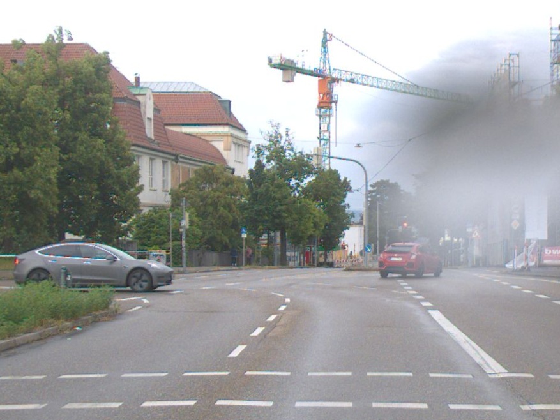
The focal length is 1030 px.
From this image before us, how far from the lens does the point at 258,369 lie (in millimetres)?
12254

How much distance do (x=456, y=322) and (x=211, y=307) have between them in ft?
21.5

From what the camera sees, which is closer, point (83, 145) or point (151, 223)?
point (83, 145)

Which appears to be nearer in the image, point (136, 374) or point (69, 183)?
point (136, 374)

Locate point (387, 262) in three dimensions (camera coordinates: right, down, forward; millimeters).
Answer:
(4406, 2050, 42275)

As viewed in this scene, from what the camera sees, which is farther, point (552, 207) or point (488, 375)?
point (552, 207)

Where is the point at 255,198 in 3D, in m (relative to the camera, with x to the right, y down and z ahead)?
(-1.87, -0.88, 80.54)

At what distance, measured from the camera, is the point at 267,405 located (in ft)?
31.1

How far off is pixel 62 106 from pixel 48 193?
8.11 m

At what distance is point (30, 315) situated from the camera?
16928 mm

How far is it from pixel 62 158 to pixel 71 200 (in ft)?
8.23

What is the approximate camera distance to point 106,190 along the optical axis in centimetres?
6323

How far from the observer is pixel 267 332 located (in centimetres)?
1692

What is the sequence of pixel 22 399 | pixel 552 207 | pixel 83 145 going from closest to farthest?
pixel 22 399 → pixel 83 145 → pixel 552 207

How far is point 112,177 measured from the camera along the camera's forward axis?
208 feet

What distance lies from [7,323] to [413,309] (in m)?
9.36

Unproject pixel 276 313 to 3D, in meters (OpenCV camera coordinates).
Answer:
(-0.05, 2.05, 21.46)

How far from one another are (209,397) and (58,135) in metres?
49.6

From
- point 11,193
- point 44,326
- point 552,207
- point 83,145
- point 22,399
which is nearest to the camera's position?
point 22,399

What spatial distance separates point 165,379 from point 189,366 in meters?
1.21

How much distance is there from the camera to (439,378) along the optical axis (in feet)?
36.9

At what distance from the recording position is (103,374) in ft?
39.3

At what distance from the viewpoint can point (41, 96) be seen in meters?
55.9
